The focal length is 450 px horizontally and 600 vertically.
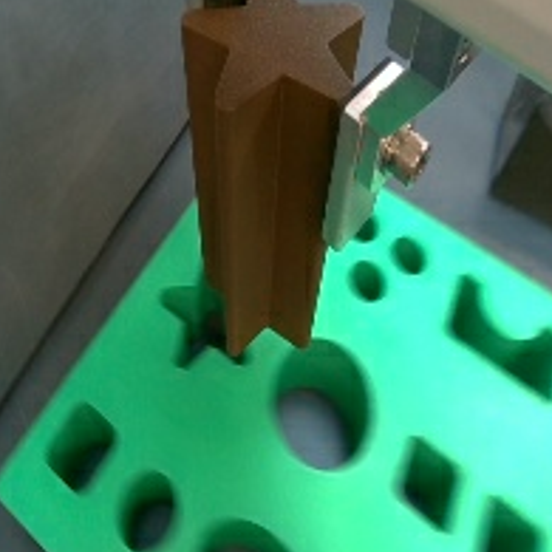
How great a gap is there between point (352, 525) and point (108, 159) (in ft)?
0.786

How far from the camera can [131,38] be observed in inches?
12.88

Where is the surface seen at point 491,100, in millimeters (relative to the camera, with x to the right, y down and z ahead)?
(208, -128, 431)

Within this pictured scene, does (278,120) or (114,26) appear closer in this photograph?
(278,120)

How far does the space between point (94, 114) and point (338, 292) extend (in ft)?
0.638

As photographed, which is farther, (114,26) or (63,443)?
(114,26)

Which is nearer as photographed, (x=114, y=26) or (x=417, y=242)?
(x=417, y=242)

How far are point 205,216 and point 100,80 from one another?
0.670ft

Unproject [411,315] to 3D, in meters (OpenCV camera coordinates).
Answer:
(0.077, 0.017, 0.259)

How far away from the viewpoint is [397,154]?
0.343 feet

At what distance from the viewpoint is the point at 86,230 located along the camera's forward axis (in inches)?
11.78

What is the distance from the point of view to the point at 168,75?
35.4cm

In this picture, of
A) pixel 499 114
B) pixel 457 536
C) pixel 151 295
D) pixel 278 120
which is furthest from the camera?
pixel 499 114

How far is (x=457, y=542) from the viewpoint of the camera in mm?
210

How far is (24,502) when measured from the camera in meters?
0.195

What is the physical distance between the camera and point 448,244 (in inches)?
11.16

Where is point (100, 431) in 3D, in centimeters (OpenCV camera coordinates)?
(-9.4, 6.3, 23.5)

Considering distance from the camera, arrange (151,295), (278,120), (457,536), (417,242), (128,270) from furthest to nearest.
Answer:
(128,270), (417,242), (151,295), (457,536), (278,120)

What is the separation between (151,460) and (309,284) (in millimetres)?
114

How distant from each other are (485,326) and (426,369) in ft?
0.169

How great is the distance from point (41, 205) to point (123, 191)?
0.202ft

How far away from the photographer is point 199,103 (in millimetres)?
133

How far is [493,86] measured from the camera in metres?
0.443
